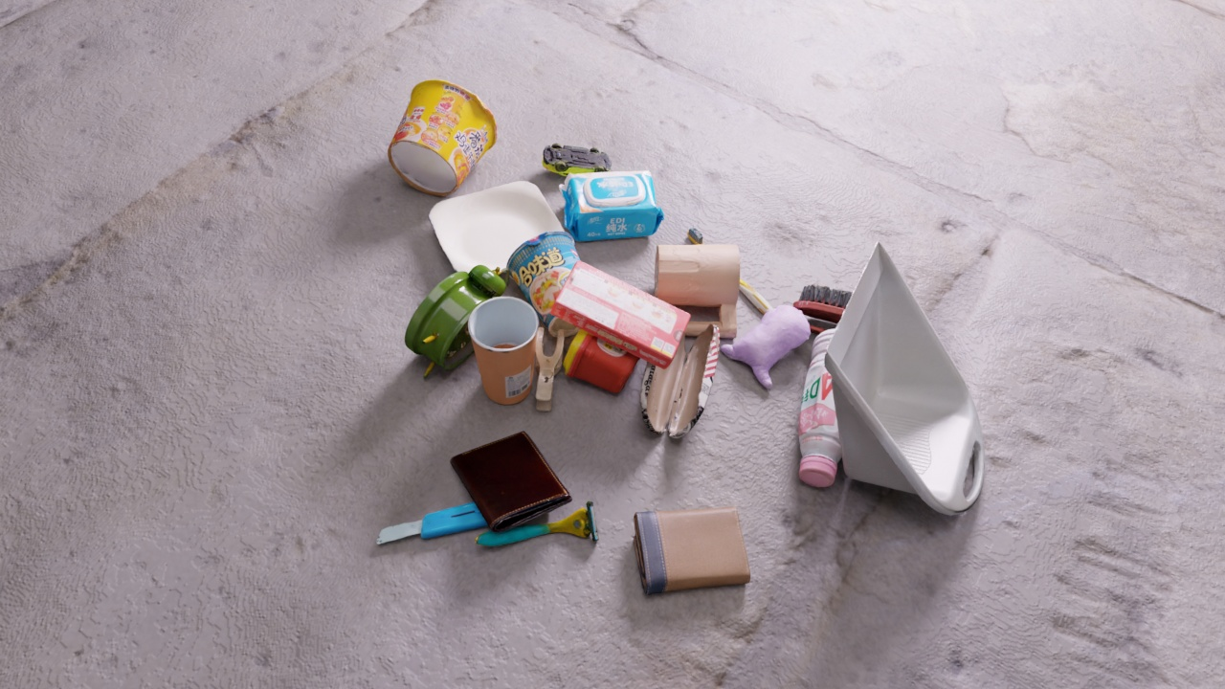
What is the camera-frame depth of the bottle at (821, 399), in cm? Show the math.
Edges: (820, 333), (824, 487)
Actual size across the line of sight ≈ 18.4 cm
Size in the image = √((824 − 820)² + (487 − 333)²) = 154 px
Focal length ≈ 880 px
Depth = focal length × actual size / size in the image = 880 × 18.4 / 154 = 105.1 cm
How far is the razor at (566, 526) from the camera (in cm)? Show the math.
Edges: (476, 539), (597, 533)
Actual size across the line of sight ≈ 13.0 cm
Size in the image = √((597 − 476)² + (539 − 533)²) = 121 px
Depth = focal length × actual size / size in the image = 880 × 13.0 / 121 = 94.5 cm
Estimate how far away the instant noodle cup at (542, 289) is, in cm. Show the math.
Edges: (552, 231), (552, 336)
Actual size across the line of sight ≈ 13.4 cm
Size in the image = 336 − 231 = 105 px
Depth = focal length × actual size / size in the image = 880 × 13.4 / 105 = 112.3 cm
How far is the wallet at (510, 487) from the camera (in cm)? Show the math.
Edges: (489, 442), (534, 518)
Actual size across the line of sight ≈ 9.7 cm
Size in the image = √((534 − 489)² + (518 − 442)²) = 88 px
Depth = focal length × actual size / size in the image = 880 × 9.7 / 88 = 97.0 cm
